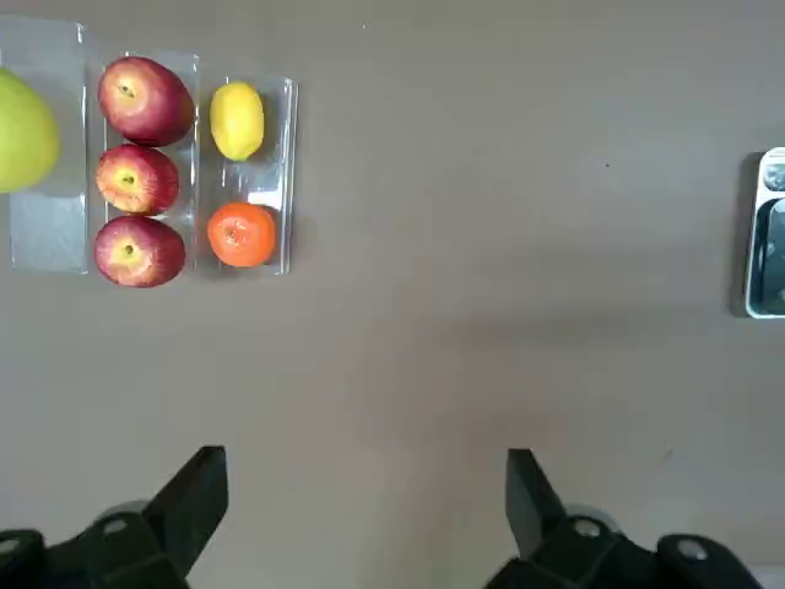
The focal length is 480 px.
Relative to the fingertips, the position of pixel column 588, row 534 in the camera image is lower.
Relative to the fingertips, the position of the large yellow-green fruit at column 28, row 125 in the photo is higher.
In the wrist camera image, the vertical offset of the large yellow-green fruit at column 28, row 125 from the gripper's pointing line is 16.6 cm up.
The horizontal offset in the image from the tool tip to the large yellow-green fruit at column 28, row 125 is 30.3 cm to the left.
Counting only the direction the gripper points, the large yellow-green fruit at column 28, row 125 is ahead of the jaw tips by 25.8 cm.
